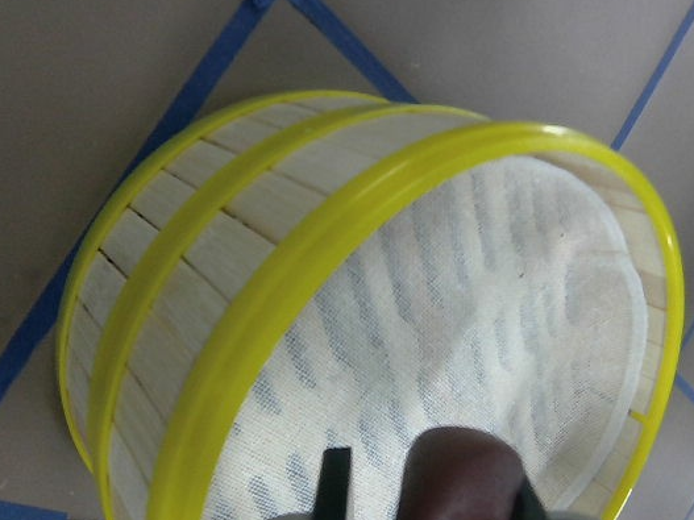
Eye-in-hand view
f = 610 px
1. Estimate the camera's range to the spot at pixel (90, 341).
Approximately 20.5 cm.
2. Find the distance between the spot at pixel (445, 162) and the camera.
It's 16.0 cm away.
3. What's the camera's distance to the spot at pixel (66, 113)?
Approximately 21.6 cm.
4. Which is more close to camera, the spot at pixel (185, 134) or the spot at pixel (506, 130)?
the spot at pixel (506, 130)
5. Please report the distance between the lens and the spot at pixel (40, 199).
It's roughly 22.0 cm from the lens.
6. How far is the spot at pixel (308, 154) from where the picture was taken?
Around 17.9 cm.
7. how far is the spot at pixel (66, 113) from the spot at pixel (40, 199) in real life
That's roughly 3.2 cm.
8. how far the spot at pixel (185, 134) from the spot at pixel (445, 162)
I'd say 11.3 cm.
